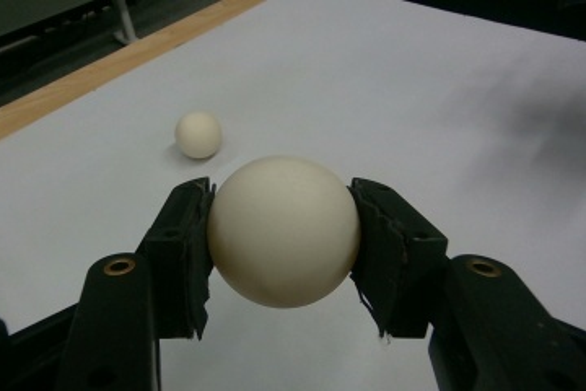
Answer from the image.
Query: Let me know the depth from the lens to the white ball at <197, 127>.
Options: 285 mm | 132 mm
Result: 285 mm
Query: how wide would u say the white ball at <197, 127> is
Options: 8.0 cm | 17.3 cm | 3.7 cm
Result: 3.7 cm
